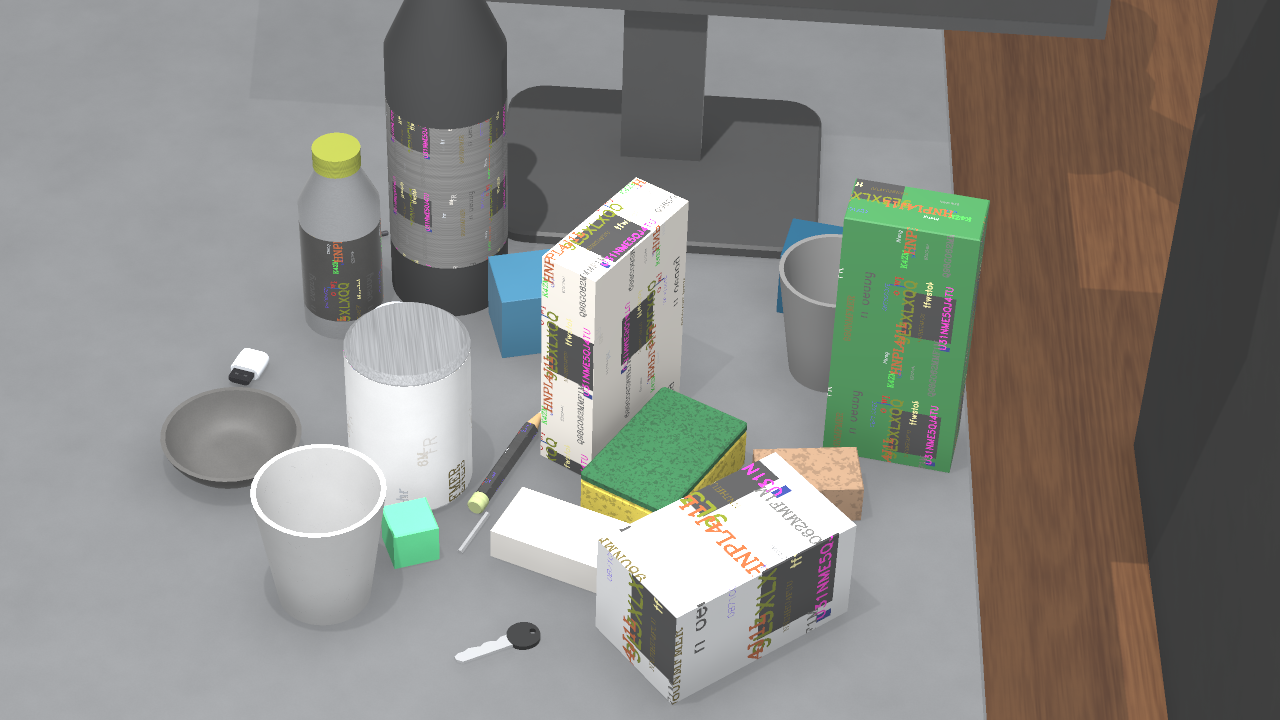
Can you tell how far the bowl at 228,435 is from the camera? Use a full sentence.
Relative to the camera, the bowl at 228,435 sits at a depth of 1.77 metres.

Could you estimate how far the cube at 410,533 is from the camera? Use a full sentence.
The cube at 410,533 appears at a camera distance of 1.68 metres.

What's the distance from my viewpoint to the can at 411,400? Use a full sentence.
The z-distance from the camera to the can at 411,400 is 1.67 metres.

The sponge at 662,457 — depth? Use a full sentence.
The distance between the lens and the sponge at 662,457 is 1.73 metres.

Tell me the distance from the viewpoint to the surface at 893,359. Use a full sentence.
Looking through the camera, the surface at 893,359 is about 1.72 metres away.

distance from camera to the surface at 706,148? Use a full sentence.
The distance between the lens and the surface at 706,148 is 2.00 metres.

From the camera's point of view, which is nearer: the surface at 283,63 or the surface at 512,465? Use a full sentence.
Of the surface at 283,63 and the surface at 512,465, the shallower in depth is the surface at 512,465.

